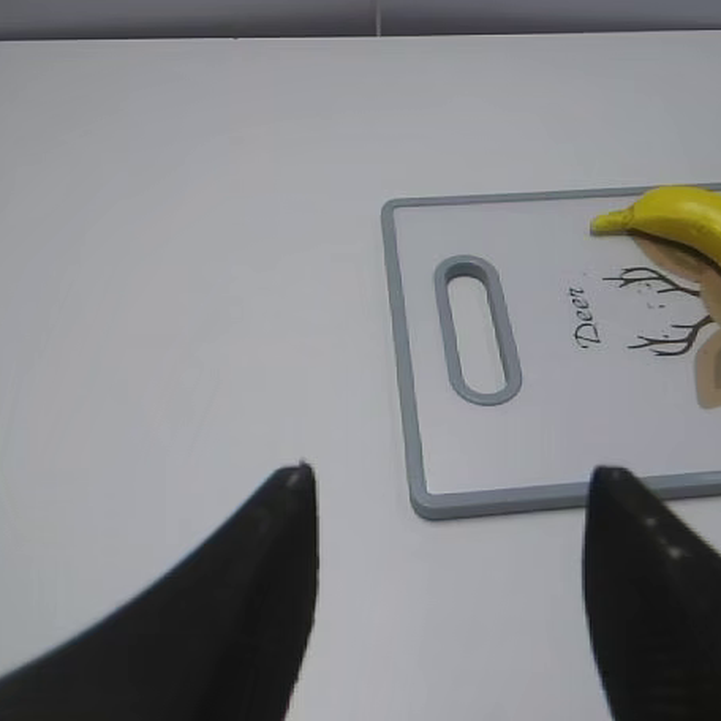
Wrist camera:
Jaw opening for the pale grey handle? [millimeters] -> That'd be about 40 mm.
